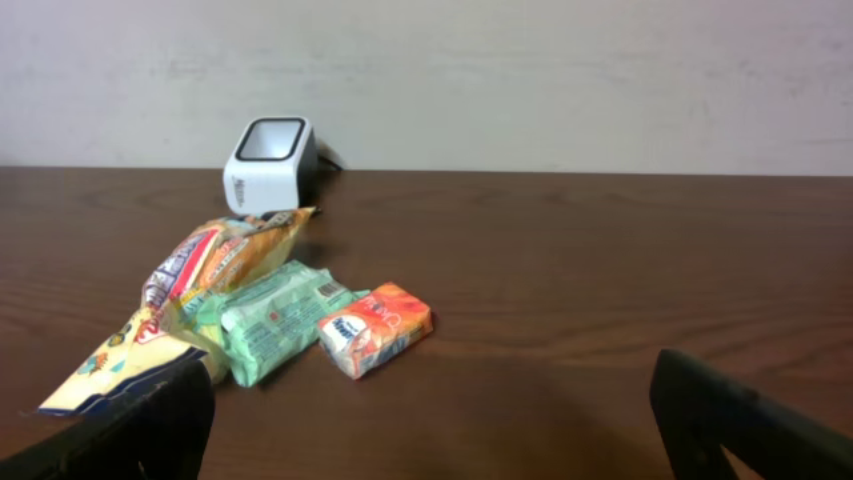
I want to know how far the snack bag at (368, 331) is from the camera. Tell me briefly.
The depth at the snack bag at (368, 331) is 297 mm.
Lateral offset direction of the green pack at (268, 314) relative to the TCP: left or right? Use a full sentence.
From the hand's current position, the green pack at (268, 314) is to the left.
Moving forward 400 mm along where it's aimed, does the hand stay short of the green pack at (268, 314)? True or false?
False.
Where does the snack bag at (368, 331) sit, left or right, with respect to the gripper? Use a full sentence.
To reach the snack bag at (368, 331), the hand has to go left.
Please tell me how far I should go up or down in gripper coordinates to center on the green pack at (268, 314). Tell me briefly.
Go 105 mm down.
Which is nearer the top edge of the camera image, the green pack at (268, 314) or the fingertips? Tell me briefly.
The green pack at (268, 314) is closer to the top edge than the fingertips.
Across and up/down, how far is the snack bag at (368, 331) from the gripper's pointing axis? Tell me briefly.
The gripper should go 38 mm left and 110 mm down.
